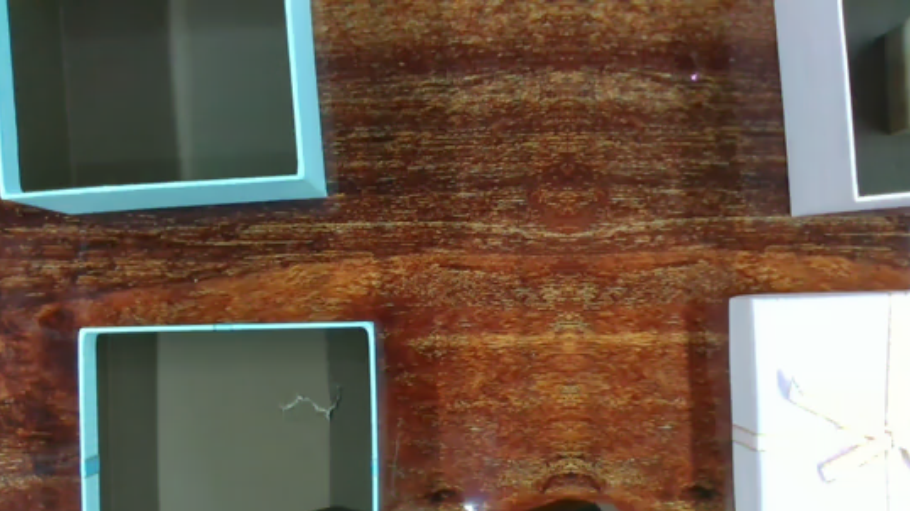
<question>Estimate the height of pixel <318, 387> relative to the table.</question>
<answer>Its height is 0.0 cm.</answer>
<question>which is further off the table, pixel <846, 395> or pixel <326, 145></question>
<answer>Pixel <846, 395> is higher.</answer>
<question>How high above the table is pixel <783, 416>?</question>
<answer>Its height is 3.5 cm.</answer>
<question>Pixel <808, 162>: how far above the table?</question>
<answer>Its height is 3.0 cm.</answer>
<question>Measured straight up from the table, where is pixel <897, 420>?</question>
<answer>It's 3.5 cm up.</answer>
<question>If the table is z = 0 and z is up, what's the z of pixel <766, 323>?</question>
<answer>Its height is 3.6 cm.</answer>
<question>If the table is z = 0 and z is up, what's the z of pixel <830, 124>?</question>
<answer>Its height is 5.6 cm.</answer>
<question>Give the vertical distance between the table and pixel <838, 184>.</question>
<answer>Its height is 6.0 cm.</answer>
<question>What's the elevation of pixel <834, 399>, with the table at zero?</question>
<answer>Its height is 3.5 cm.</answer>
